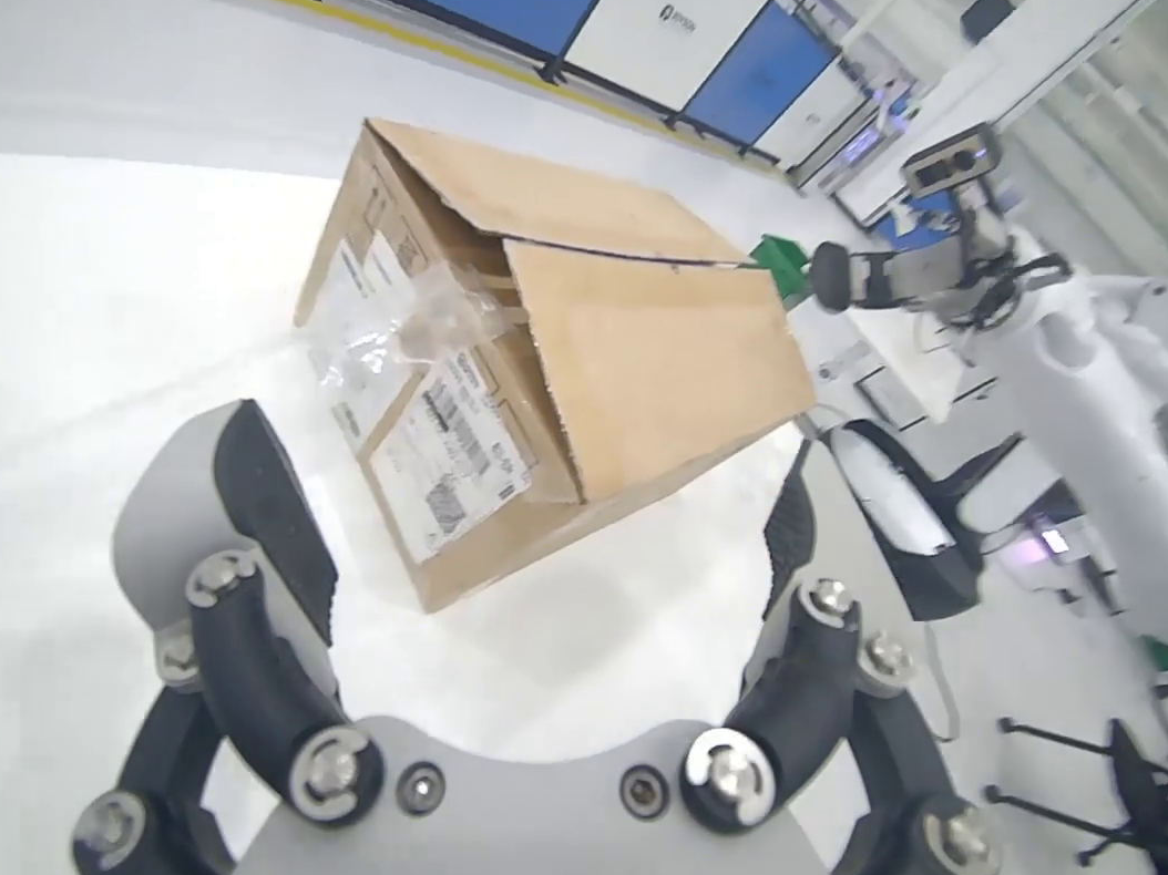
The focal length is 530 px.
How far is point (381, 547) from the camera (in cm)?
33.6
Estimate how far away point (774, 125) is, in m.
4.397
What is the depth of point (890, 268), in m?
0.424
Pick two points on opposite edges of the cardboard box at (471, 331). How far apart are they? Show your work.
Physical size ~ 33.2 cm
Edges: (329, 401), (699, 220)
Size in pixels = sqrt((699 - 329)**2 + (401 - 220)**2) = 412 px
